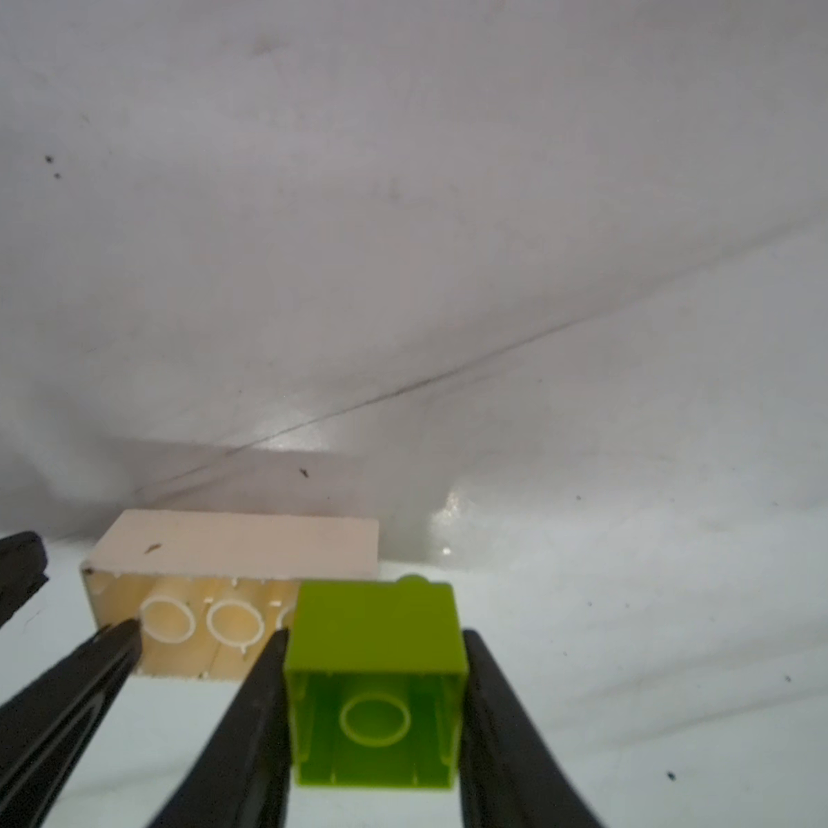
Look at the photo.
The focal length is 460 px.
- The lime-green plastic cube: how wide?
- Roughly 31 mm.
